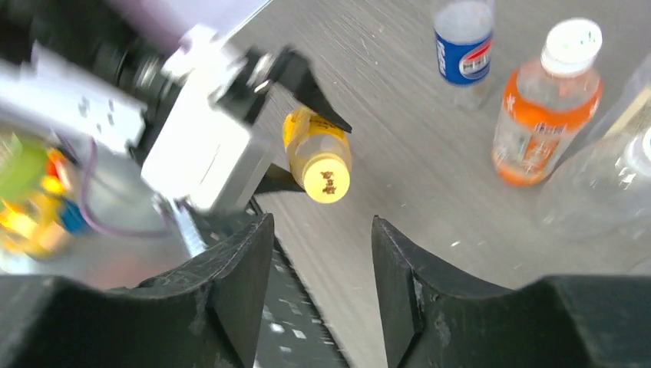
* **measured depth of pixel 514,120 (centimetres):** 28
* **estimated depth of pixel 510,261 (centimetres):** 38
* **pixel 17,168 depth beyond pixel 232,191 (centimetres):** 52
